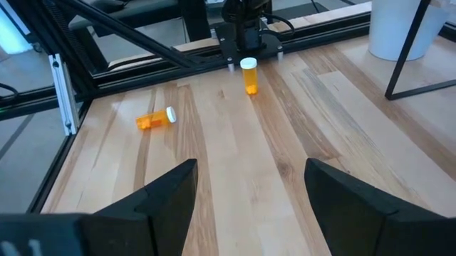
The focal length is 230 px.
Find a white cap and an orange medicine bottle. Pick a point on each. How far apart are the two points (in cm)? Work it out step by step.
White cap: pixel (247, 61), depth ≈ 39.0 cm
Orange medicine bottle: pixel (162, 117), depth ≈ 39.2 cm
Difference across the image ≈ 17.3 cm
Depth difference = 39.2 − 39.0 = 0.2 cm
Total distance = √(difference across the image² + depth difference²) = √(17.3² + 0.2²) = 17.3 cm
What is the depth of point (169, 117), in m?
0.389
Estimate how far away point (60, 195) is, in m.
0.325
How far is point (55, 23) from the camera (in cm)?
40.1
